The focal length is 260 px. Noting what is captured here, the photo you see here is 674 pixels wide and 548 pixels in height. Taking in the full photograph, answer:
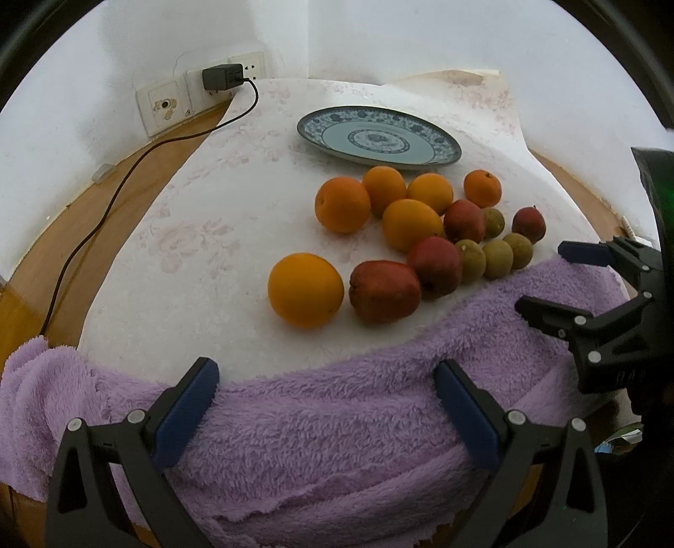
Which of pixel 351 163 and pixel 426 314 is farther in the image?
pixel 351 163

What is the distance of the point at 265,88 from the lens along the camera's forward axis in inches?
12.80

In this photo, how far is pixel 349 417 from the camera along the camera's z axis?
8.5 centimetres

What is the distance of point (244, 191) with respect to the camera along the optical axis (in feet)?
0.624

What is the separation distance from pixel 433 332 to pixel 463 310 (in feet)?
0.078

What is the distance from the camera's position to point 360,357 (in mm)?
109

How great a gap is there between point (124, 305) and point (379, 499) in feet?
0.570

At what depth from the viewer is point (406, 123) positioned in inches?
10.79

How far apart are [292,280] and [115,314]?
0.411 ft

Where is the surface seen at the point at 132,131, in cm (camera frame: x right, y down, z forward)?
(-29.7, -23.8, 25.1)

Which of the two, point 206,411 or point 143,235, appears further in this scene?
point 143,235

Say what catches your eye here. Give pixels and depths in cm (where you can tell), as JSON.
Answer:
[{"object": "red apple", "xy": [384, 291], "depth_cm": 10.8}, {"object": "charger cable", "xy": [126, 176]}]

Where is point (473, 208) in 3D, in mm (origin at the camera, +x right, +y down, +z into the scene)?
(95, -52, 143)

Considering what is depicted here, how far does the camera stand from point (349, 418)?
8.5 centimetres

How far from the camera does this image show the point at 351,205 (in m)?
0.143

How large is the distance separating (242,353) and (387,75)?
584mm

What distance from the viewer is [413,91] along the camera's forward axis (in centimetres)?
39.1

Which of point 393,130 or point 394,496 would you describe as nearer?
point 394,496
